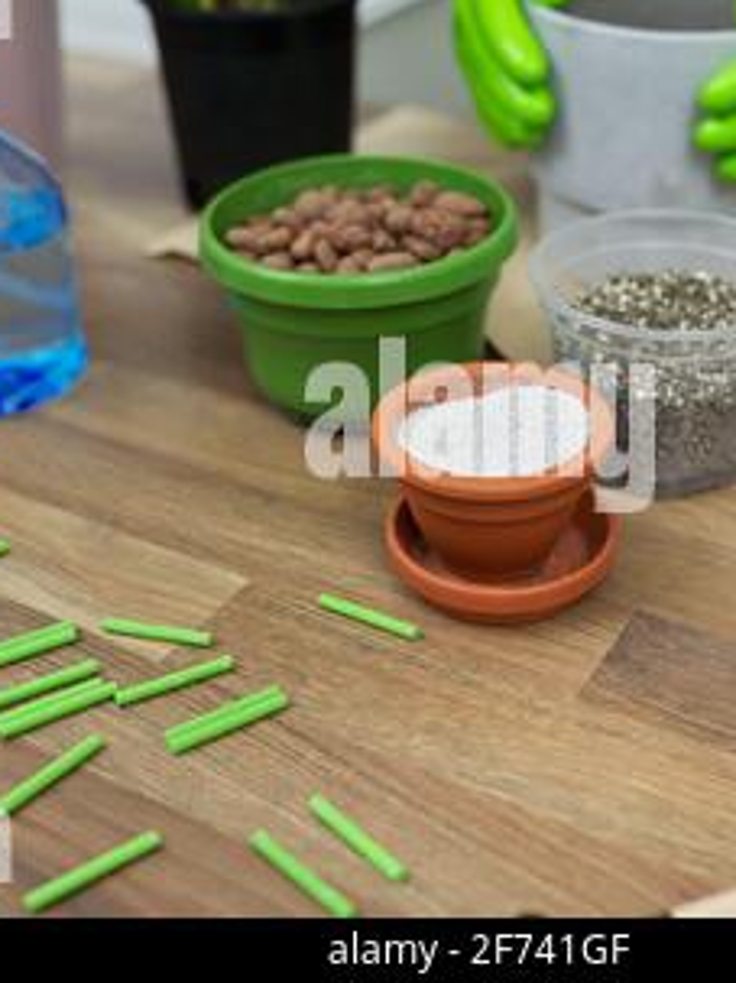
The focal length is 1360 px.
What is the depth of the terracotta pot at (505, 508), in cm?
50.5
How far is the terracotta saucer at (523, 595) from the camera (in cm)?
52.6
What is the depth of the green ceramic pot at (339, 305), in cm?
60.4
